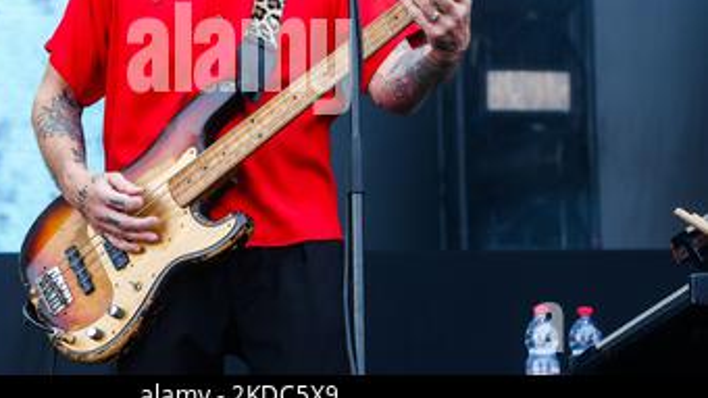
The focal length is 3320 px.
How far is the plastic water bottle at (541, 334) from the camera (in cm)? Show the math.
Endpoints: (543, 302), (545, 375)
True size ≈ 24.4 cm
Size in the image = sqrt((545 - 543)^2 + (375 - 302)^2) = 73 px
Distance = focal length * true size / size in the image = 3320 * 24.4 / 73 = 1109.7 cm
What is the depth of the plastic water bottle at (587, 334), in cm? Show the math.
Endpoints: (580, 305), (580, 355)
True size ≈ 16.8 cm
Size in the image = 355 - 305 = 50 px
Distance = focal length * true size / size in the image = 3320 * 16.8 / 50 = 1115.5 cm
